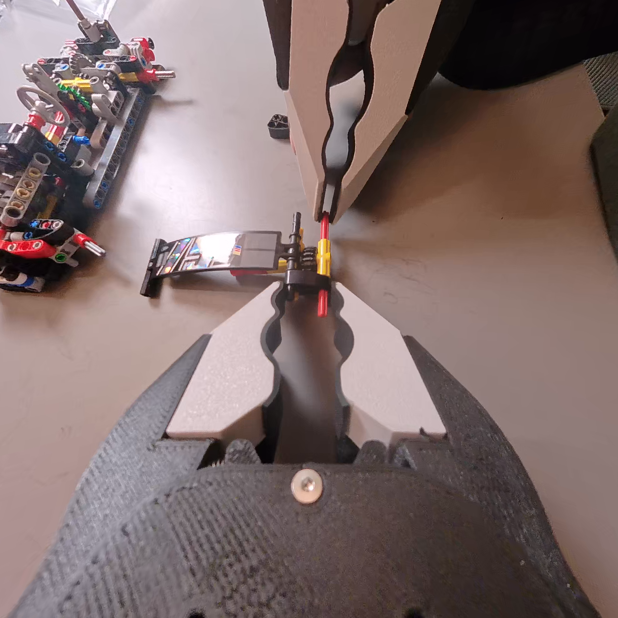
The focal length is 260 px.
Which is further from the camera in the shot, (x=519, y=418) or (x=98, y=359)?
(x=98, y=359)

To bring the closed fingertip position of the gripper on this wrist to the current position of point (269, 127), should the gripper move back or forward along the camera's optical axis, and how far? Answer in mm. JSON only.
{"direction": "forward", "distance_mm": 43}

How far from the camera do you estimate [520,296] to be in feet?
0.488

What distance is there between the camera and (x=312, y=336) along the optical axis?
152 millimetres

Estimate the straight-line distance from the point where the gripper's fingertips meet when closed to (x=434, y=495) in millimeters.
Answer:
117

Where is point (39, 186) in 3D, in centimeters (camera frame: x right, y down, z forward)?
(-17.5, -7.9, 16.8)

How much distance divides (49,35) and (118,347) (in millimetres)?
365

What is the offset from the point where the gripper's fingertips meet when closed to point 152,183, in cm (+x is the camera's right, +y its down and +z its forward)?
(-12.0, -8.1, 4.5)

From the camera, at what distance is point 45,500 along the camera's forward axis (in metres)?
0.135

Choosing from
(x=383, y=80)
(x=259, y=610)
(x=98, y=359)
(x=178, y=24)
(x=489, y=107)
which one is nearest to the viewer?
(x=259, y=610)

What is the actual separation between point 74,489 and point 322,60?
0.247 meters

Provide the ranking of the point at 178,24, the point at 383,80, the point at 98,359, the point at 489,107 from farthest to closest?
1. the point at 178,24
2. the point at 489,107
3. the point at 98,359
4. the point at 383,80

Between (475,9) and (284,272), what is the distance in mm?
252

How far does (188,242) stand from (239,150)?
9.6 centimetres

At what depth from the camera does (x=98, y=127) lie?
0.673 ft

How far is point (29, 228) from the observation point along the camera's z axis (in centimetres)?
16.1

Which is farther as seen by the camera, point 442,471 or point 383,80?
point 383,80

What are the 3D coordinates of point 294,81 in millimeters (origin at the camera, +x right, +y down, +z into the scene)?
(-7, -108, 123)

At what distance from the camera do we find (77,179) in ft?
0.614

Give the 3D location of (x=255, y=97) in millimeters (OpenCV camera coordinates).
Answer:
(-45, -179, 219)

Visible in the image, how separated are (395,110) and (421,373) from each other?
12.7 centimetres

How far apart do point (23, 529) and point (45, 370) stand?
80mm

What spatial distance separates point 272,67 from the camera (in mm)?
228

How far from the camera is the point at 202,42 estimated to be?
248 millimetres

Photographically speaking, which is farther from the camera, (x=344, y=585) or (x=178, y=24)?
(x=178, y=24)

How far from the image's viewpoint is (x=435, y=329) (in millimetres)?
147

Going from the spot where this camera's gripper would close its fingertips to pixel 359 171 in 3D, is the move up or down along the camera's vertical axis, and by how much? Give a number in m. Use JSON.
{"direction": "up", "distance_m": 0.060}
